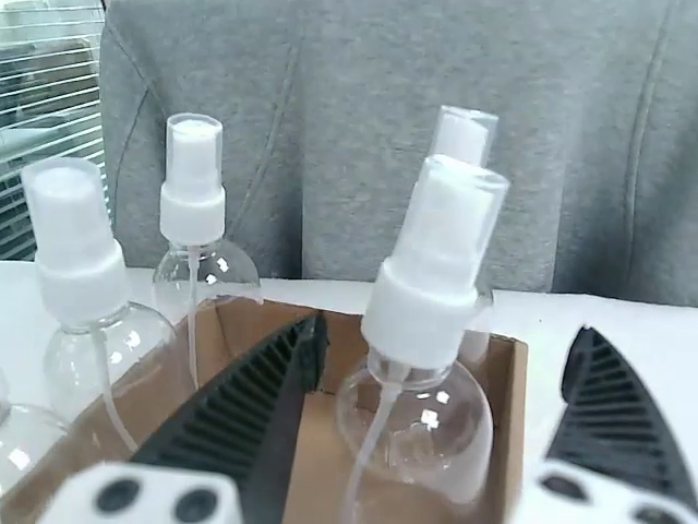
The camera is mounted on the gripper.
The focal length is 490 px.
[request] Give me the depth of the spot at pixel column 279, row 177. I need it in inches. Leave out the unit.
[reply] 13.3
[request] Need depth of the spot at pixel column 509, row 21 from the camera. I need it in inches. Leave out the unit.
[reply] 10.6
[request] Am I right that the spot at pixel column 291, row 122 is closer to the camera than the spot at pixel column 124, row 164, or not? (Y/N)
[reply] Y
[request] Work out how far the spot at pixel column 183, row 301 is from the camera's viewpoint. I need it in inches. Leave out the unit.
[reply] 7.7
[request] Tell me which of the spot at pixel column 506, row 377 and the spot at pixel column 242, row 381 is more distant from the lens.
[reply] spot at pixel column 506, row 377
